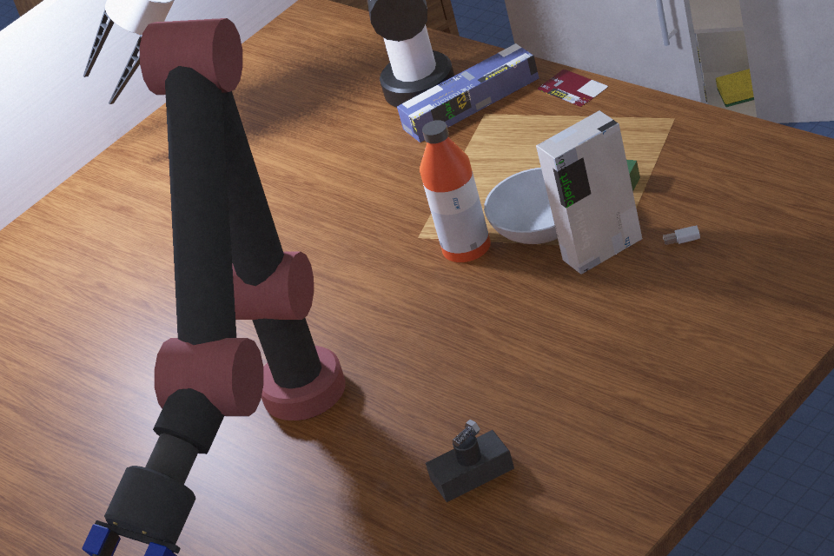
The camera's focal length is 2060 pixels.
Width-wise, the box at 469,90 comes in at 6 centimetres.
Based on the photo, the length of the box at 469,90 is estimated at 20 centimetres.
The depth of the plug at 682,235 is 249 centimetres.
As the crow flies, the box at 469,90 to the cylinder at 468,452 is 72 centimetres.
